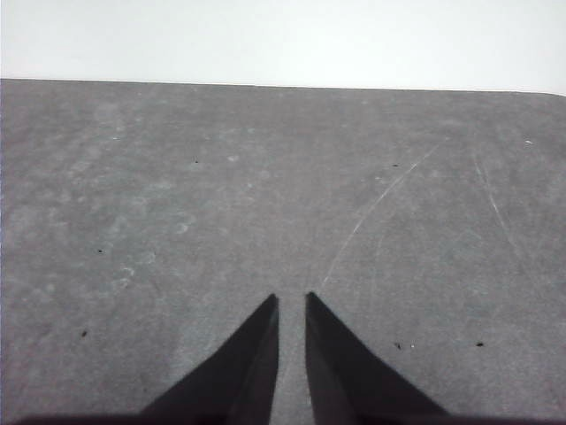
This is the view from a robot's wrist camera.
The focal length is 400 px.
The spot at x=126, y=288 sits 0.281 m from the camera.
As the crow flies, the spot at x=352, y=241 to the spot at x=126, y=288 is 0.178 m.
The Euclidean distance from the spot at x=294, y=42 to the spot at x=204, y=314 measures 0.502 m.
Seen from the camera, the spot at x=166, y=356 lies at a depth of 0.237 m.
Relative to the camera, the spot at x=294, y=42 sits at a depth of 0.632 m.
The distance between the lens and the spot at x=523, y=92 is 0.691 m.
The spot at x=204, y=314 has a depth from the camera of 0.265 m.
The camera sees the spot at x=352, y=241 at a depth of 0.335 m.
